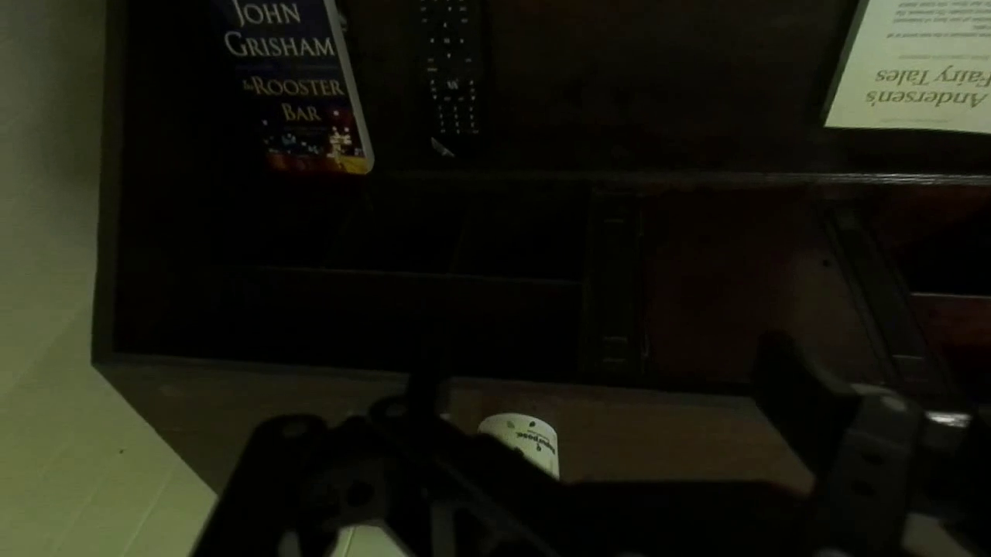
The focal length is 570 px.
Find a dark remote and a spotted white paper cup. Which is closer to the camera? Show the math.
Dark remote: at (449, 109), depth ~ 49.8 cm
Spotted white paper cup: at (521, 430), depth ~ 39.8 cm
Depths: 39.8 < 49.8
Closer to the camera: spotted white paper cup
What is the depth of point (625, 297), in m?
0.454
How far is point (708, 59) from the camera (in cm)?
46.0
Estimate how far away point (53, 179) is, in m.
0.807
